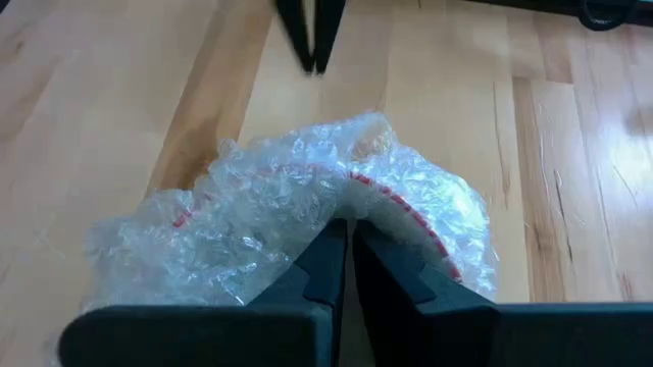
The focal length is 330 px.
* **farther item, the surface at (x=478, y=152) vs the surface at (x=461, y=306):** The surface at (x=478, y=152)
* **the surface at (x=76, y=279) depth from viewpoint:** 167 millimetres
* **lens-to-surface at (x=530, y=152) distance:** 207 millimetres
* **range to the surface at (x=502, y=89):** 223 millimetres
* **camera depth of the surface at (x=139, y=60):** 218 millimetres
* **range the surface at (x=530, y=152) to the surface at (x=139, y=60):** 261 millimetres
